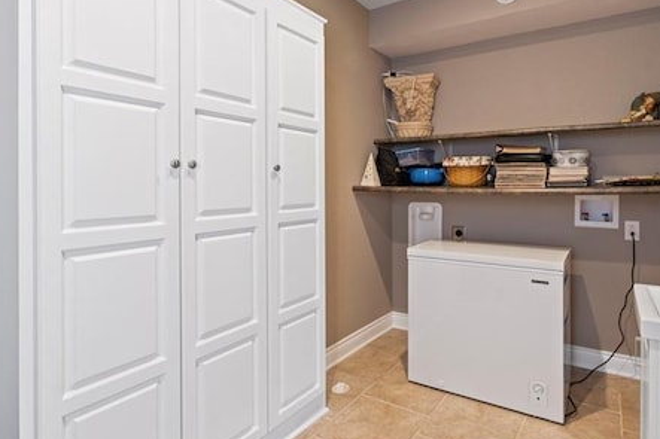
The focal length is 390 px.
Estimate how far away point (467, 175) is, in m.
2.469
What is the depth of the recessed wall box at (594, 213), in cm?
239.6
